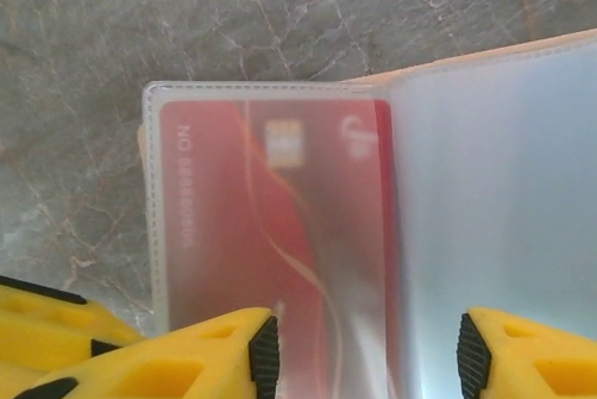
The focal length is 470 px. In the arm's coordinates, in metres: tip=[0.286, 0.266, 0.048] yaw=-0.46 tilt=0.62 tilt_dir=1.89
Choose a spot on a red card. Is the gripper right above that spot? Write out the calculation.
Red card: pixel (255, 229)
Spot straight below the gripper: (413, 291)
Offset right in the image ≈ -0.026 m
Offset up in the image ≈ 0.018 m
Image right, in the arm's axes = (cos(yaw), sin(yaw)) = (cos(-0.46), sin(-0.46)) = (0.896, -0.444)
Image up, in the arm's axes = (-sin(yaw), cos(yaw)) = (0.444, 0.896)
Move = offset right × image right + offset up × image up = -0.026 × (0.896, -0.444) + 0.018 × (0.444, 0.896) = (-0.015, 0.028) m
Goal = tip + move = (0.286, 0.266) + (-0.015, 0.028) = (0.271, 0.294) m
Distance to move = √((-0.015)² + 0.028²) = 0.032 m
Lined up (within 0.02 m)? 0.032 ≥ 0.02, so no
